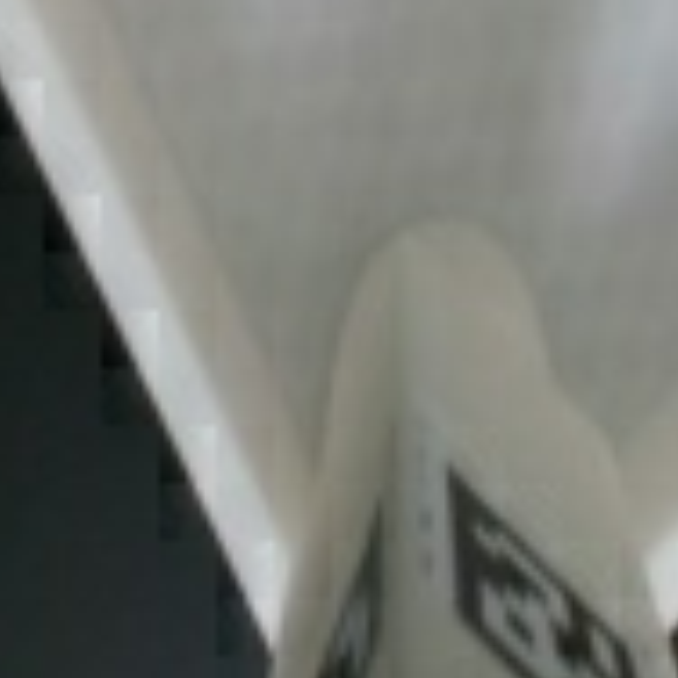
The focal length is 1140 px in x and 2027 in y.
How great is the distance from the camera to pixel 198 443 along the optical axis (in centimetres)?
15.1

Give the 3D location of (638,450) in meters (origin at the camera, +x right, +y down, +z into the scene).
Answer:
(0.044, 0.009, 0.165)

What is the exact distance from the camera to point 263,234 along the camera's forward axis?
17.2cm

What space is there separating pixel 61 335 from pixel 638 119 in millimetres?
89

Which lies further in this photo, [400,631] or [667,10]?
[667,10]

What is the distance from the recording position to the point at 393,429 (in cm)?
10.7

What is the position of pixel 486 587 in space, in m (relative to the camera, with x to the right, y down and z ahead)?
(0.012, 0.012, 0.093)

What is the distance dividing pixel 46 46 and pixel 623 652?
0.276ft

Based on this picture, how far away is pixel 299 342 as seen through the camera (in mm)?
174

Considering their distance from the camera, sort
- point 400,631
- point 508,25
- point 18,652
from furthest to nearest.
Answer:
point 18,652 > point 508,25 > point 400,631

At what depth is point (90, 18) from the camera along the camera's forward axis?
0.165 metres

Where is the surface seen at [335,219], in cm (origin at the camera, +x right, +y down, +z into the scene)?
(-0.1, -1.0, 17.1)

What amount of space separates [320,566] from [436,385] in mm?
18

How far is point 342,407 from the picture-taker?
151 mm

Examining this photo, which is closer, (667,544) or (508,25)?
(667,544)

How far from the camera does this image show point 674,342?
0.169m

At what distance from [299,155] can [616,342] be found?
5.0 centimetres

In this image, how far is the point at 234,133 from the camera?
170 millimetres

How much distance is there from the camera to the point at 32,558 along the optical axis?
18.4 centimetres

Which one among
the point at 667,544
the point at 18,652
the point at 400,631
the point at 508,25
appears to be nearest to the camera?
the point at 400,631

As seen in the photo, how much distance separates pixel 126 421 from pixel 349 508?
0.234 feet

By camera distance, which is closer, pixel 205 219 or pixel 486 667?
pixel 486 667
